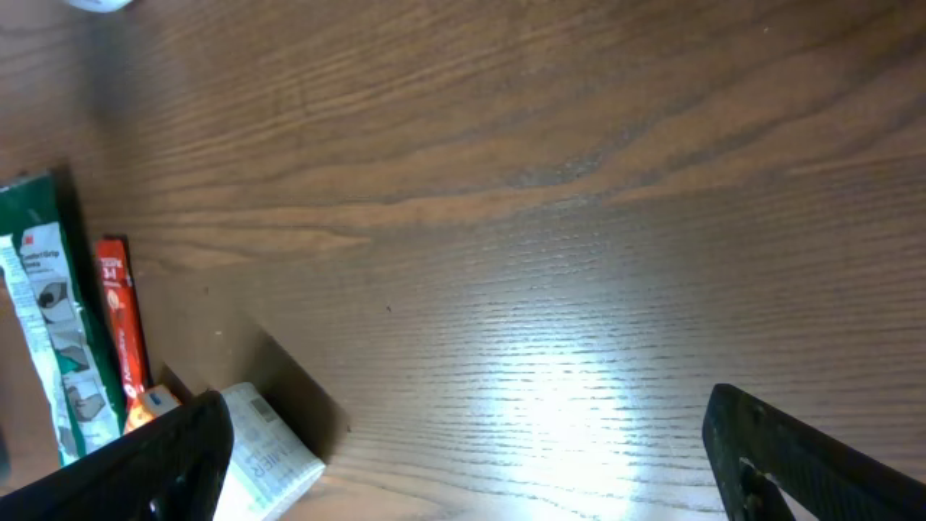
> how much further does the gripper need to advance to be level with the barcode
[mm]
Along where the gripper points, the separation between its tips and the barcode is 183 mm.
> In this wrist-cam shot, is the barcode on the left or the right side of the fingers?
To center on the barcode, the arm must translate left.
